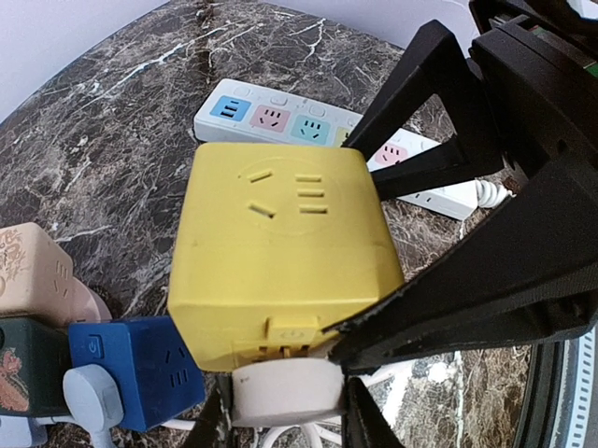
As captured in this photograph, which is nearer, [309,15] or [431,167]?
[431,167]

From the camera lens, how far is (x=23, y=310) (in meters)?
0.136

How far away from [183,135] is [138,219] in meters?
0.108

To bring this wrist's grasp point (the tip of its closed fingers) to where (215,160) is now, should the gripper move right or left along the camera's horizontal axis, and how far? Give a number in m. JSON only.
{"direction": "left", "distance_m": 0.026}

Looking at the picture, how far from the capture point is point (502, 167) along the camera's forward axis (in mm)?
114

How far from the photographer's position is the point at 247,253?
0.075m

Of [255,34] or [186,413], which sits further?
[255,34]

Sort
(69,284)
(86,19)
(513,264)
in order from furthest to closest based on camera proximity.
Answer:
(86,19), (69,284), (513,264)

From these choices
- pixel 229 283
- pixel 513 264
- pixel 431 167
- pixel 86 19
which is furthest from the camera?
pixel 86 19

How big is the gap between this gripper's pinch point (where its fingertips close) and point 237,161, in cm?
7.6

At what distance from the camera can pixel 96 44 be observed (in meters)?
0.428

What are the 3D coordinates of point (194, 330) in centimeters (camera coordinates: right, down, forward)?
(-2.3, 2.6, 7.3)

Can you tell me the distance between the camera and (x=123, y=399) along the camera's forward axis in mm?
133

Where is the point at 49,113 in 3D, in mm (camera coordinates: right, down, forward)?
(-312, -145, 316)

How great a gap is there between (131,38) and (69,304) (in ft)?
1.436

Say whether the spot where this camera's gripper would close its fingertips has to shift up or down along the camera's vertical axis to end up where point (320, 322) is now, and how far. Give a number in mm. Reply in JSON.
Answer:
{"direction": "up", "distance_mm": 31}

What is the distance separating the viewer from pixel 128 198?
273 mm

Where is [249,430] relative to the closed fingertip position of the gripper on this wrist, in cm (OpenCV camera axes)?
(-3.2, 9.2, 10.3)

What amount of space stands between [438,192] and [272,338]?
26.7 centimetres

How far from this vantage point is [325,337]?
0.079 meters

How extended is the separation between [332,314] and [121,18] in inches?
25.10

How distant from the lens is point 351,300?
7.0 cm

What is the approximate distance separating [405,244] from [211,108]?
0.231 metres

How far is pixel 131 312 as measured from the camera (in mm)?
224

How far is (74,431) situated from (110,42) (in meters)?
0.527

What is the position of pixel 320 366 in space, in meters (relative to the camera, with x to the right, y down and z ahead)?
(0.008, 0.038, 0.080)
